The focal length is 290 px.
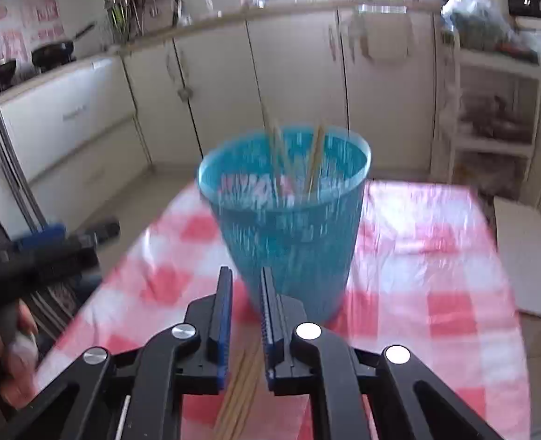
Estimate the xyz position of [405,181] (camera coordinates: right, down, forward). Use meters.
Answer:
(0.613, -0.167, 1.192)

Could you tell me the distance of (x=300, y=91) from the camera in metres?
1.095

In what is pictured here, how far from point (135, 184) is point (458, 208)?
5.020 feet

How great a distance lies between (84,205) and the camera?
1.148 meters

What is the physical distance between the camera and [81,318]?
0.294m

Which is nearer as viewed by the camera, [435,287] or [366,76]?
[435,287]

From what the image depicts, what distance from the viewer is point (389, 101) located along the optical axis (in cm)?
99.6

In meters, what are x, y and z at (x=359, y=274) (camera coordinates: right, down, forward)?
(0.104, 0.063, 0.320)

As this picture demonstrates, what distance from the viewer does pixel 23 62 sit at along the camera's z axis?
0.999m

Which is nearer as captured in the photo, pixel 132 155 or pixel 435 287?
pixel 435 287

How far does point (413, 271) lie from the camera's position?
306 millimetres

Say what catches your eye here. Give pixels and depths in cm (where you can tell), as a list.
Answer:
- white board (527, 258)
- basket (284, 220): 18.5 cm

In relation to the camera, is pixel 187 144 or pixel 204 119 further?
pixel 187 144

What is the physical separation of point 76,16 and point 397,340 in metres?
2.298

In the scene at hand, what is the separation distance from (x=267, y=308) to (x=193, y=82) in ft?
4.356

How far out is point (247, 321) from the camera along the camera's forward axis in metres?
0.290

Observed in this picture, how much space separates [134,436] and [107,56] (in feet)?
5.142

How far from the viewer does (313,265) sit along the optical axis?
0.216 metres
